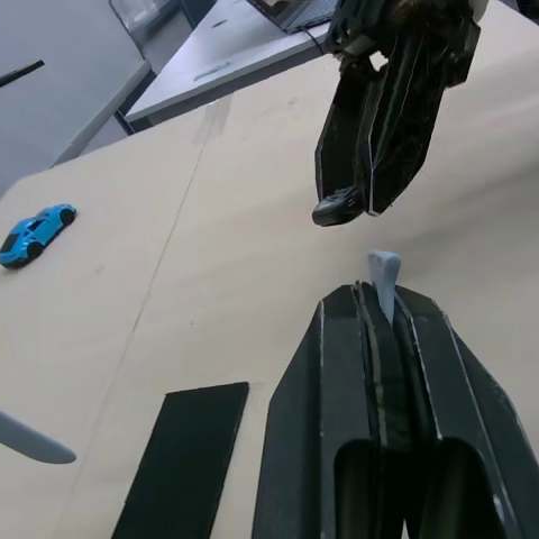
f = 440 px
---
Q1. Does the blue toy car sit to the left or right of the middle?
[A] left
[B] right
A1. [A] left

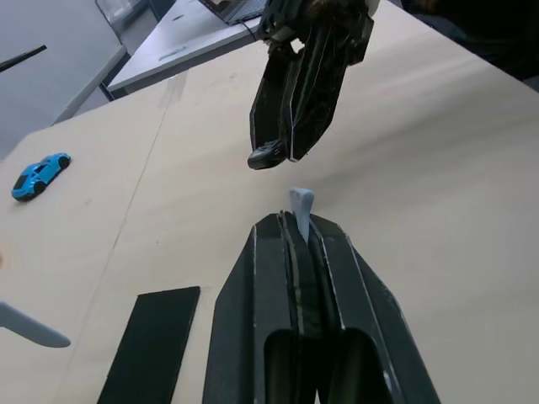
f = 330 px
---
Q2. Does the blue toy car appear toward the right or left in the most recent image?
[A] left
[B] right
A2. [A] left

